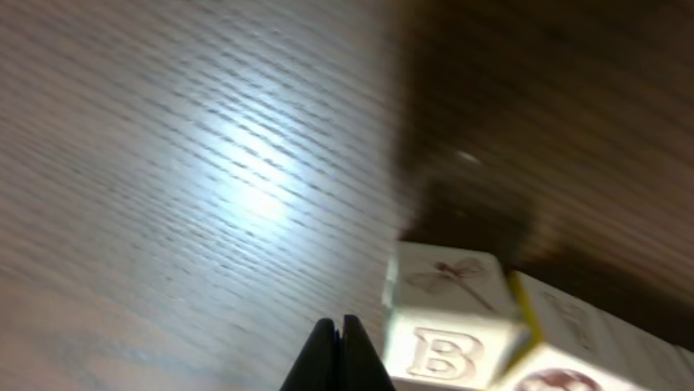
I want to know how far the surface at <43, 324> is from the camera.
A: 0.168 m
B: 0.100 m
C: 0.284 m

A

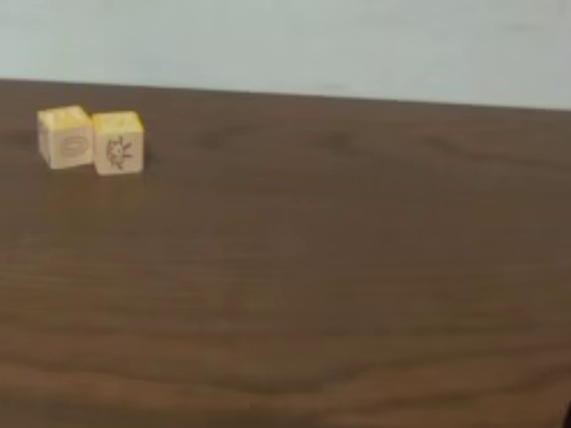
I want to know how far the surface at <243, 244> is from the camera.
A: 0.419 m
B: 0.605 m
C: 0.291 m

A

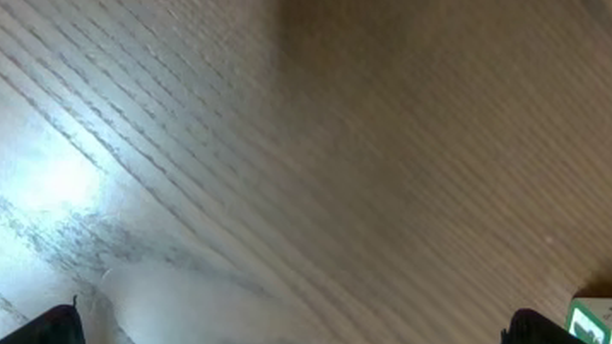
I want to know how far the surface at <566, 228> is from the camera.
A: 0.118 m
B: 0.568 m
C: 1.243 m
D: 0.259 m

D

